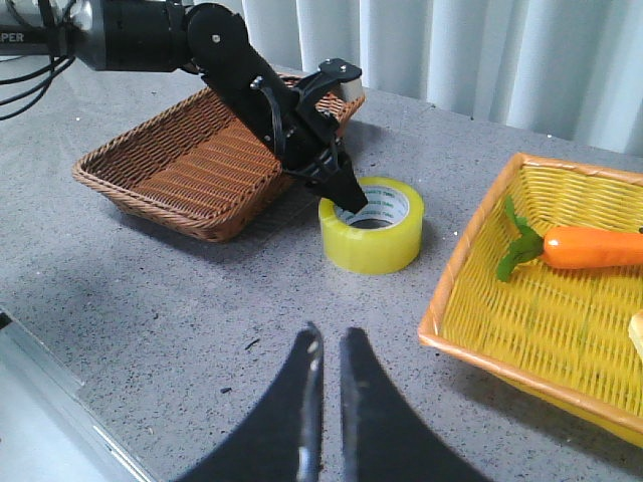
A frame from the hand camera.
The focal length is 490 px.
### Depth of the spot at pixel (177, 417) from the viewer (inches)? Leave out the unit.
15.9

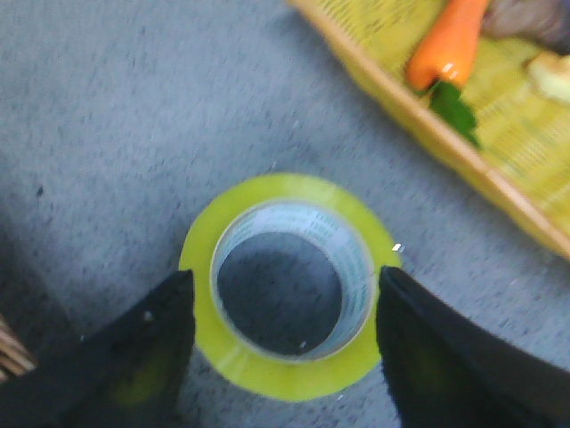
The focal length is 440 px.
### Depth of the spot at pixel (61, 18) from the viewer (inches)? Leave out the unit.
11.6

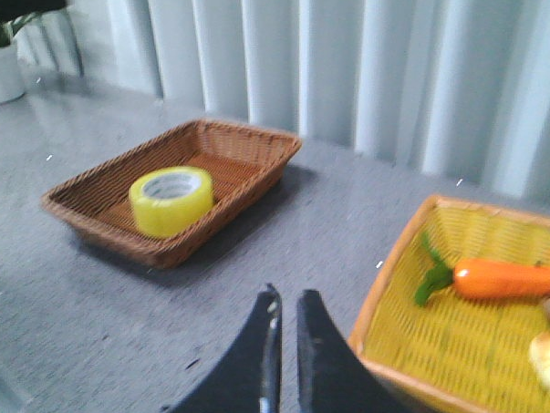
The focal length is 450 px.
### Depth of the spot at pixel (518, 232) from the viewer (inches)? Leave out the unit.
20.3

